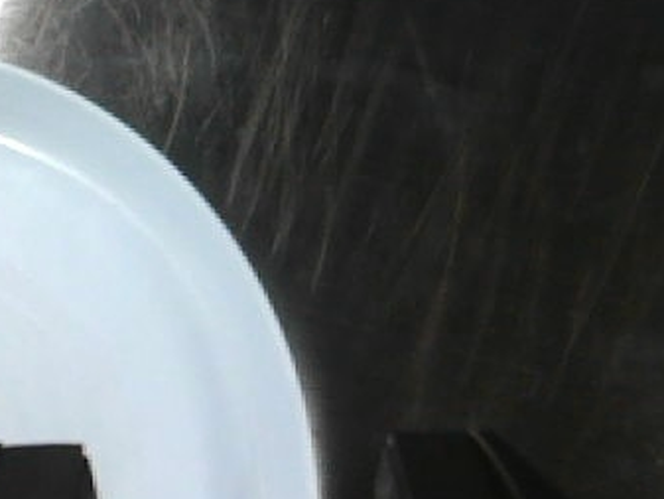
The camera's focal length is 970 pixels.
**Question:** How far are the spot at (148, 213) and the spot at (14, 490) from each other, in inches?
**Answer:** approximately 4.7 inches

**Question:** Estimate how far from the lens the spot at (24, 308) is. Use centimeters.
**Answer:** approximately 20.3 centimeters

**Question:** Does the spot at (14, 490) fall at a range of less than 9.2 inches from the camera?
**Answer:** yes

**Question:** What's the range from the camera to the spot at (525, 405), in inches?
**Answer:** approximately 7.8 inches

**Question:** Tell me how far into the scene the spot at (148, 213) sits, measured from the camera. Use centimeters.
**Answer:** approximately 20.8 centimeters

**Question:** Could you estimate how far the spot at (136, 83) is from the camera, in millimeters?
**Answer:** approximately 216 millimeters

